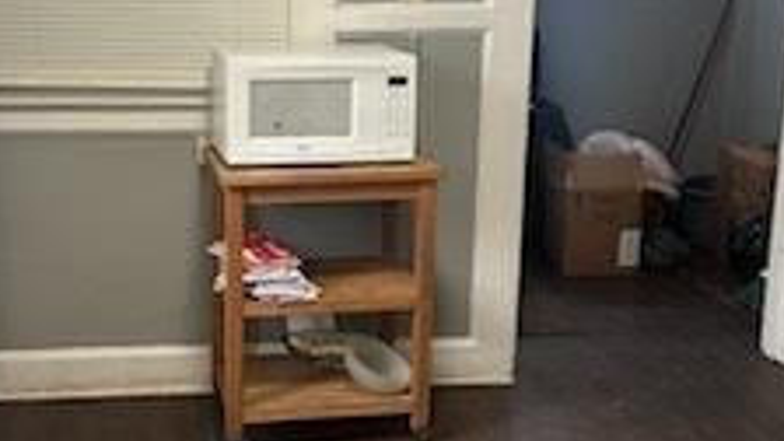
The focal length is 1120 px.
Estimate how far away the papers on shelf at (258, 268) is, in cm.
310.7
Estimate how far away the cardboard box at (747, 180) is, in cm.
475.8
